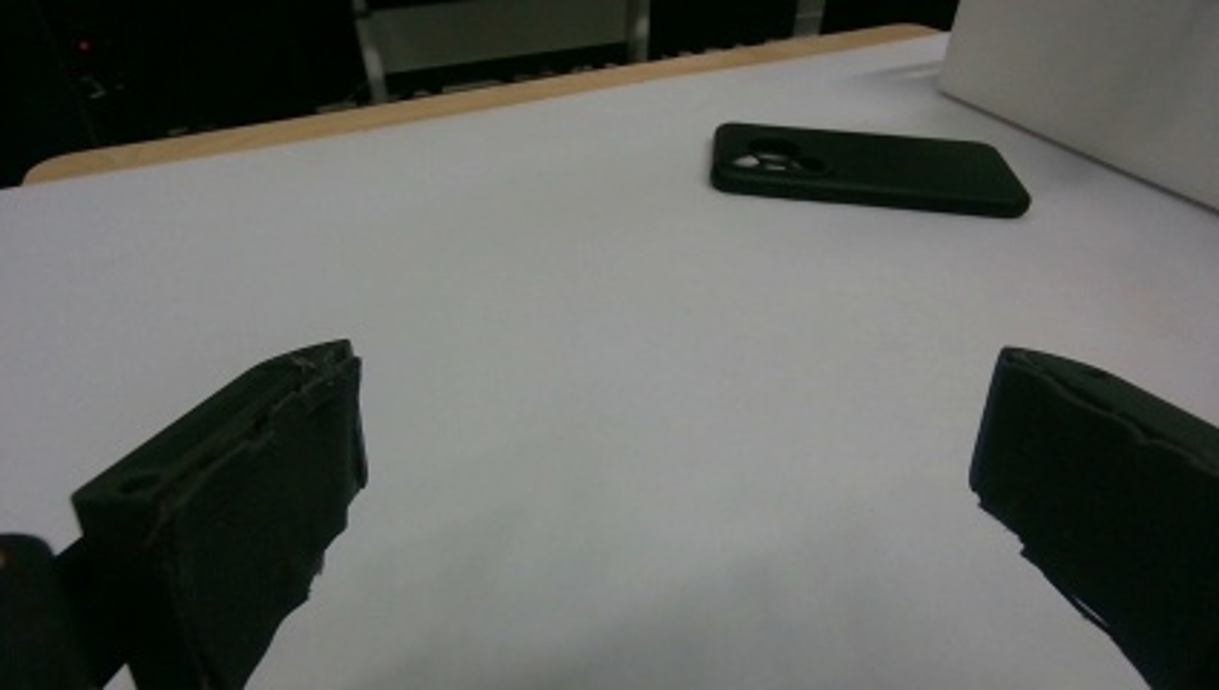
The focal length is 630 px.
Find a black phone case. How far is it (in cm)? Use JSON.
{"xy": [947, 176], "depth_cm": 33.2}
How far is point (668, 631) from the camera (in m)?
0.159
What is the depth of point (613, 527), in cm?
18.2
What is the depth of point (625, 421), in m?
0.212
